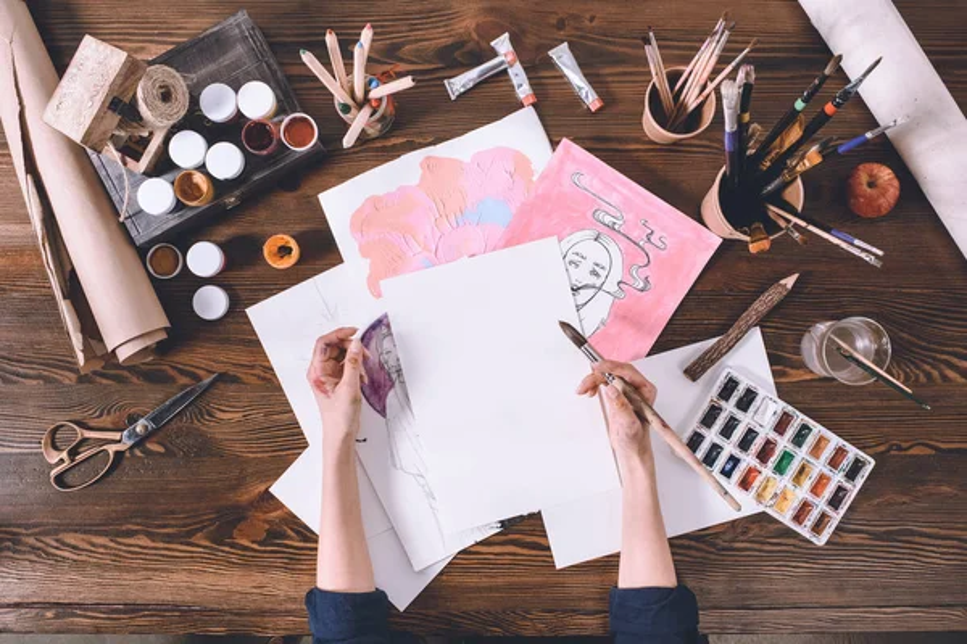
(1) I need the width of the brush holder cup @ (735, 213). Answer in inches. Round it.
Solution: 4 in
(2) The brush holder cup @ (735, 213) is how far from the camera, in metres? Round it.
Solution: 0.80 m
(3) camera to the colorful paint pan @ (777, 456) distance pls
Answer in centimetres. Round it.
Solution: 83 cm
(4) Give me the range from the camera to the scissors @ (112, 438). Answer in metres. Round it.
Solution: 0.85 m
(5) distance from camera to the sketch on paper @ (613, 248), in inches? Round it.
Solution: 33 in
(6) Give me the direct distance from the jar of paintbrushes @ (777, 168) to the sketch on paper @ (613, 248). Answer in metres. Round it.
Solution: 0.19 m
